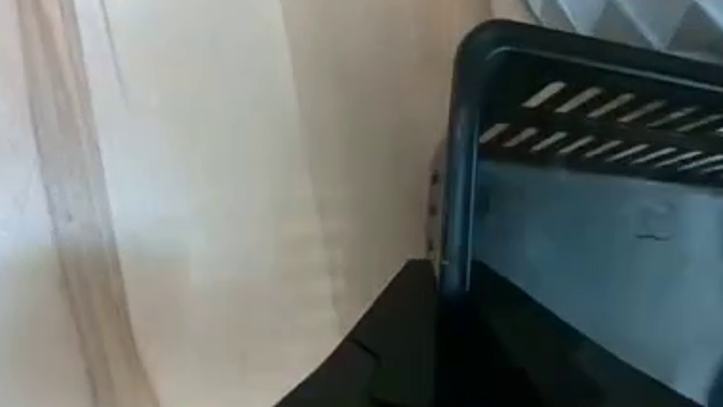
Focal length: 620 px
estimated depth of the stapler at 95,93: not found
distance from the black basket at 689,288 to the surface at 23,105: 177 millimeters
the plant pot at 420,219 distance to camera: plant pot not visible
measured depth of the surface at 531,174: 162 millimeters
